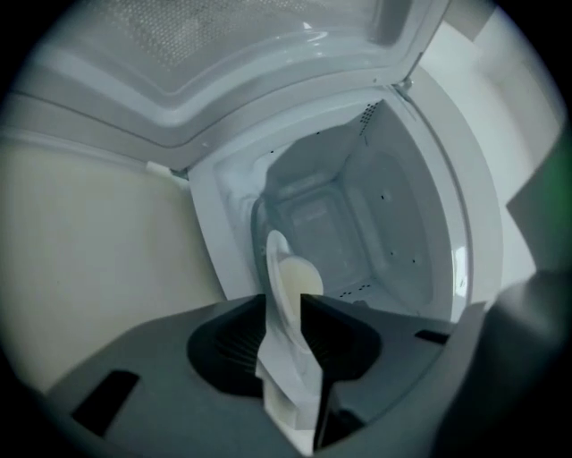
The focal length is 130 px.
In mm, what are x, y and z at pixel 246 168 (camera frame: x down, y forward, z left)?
(-67, 141, 45)

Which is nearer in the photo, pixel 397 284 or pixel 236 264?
pixel 236 264

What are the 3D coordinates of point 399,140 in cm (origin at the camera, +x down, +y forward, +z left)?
(-8.3, 9.3, -10.8)

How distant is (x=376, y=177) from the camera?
170 millimetres

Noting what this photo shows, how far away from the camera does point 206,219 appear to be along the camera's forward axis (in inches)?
4.21

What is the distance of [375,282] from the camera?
0.283 meters

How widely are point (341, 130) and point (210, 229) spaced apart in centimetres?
17.5

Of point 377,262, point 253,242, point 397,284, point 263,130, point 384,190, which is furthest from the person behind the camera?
point 377,262

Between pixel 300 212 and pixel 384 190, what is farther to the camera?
pixel 300 212

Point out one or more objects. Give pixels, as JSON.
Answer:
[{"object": "plate", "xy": [278, 258]}]

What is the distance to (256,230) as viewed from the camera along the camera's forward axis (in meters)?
0.154

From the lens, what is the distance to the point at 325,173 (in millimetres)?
280

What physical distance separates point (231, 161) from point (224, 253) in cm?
8.3

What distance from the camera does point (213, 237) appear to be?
0.107 metres

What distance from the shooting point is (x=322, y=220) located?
0.338 metres

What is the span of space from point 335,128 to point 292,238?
25.5 centimetres

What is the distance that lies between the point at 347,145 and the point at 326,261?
0.268 metres

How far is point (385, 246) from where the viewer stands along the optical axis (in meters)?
0.231
